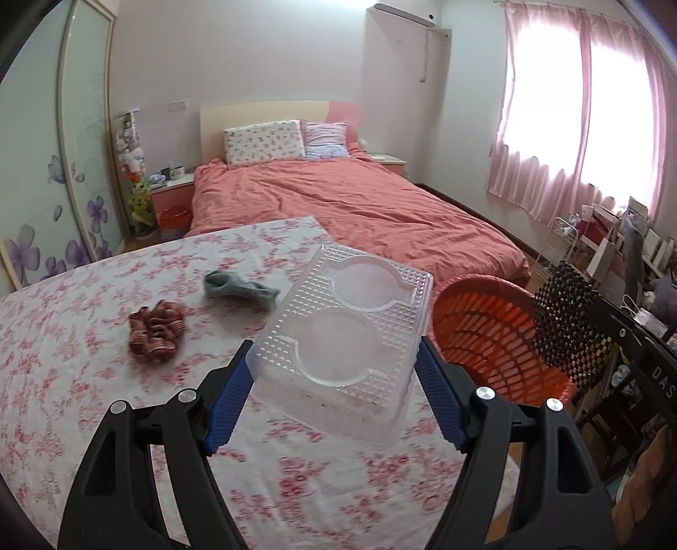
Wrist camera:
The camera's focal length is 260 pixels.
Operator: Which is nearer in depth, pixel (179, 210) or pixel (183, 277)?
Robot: pixel (183, 277)
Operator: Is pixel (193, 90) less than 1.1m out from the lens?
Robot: no
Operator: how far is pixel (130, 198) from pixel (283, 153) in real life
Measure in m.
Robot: 1.43m
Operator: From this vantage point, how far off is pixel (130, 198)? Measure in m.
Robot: 1.67m
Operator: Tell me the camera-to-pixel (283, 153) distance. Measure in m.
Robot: 1.98m
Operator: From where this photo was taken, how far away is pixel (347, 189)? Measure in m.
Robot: 1.52m
